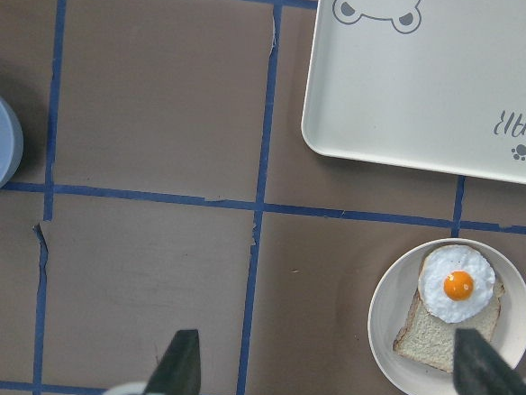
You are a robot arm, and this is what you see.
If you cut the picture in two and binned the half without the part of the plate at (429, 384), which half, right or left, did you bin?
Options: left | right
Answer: left
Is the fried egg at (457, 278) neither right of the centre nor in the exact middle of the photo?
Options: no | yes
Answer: no
